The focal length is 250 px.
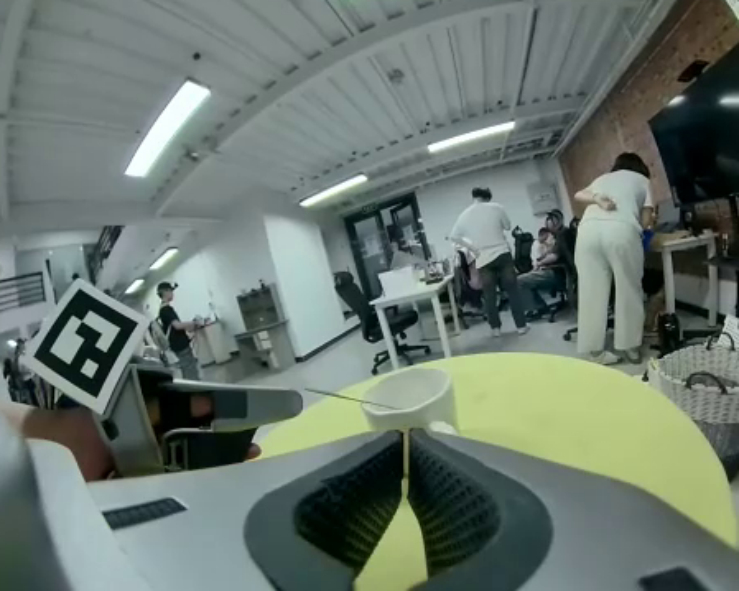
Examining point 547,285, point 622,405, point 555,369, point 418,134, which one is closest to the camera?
point 622,405

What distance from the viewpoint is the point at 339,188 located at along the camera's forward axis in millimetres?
4181

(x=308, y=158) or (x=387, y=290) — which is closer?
(x=387, y=290)

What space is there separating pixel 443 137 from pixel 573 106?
2.292 metres

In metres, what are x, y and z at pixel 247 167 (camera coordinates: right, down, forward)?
(-1.922, -1.985, 3.544)

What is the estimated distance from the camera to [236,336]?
4281 mm

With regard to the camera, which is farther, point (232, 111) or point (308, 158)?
point (308, 158)

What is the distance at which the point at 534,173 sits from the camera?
14.801 ft

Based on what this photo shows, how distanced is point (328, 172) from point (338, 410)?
4847 mm

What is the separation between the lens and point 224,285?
182.51 inches

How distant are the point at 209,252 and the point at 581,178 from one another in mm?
7288

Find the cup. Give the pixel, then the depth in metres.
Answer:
(410, 394), 0.297 metres

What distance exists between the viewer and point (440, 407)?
23.3 cm

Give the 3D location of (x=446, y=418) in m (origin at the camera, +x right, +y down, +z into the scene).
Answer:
(0.078, 0.128, 0.232)

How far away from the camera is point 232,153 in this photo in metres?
3.068

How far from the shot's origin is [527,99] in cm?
290.5

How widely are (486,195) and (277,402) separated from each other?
306.1 cm

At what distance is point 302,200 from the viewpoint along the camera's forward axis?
14.474ft

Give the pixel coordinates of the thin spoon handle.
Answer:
(328, 397)
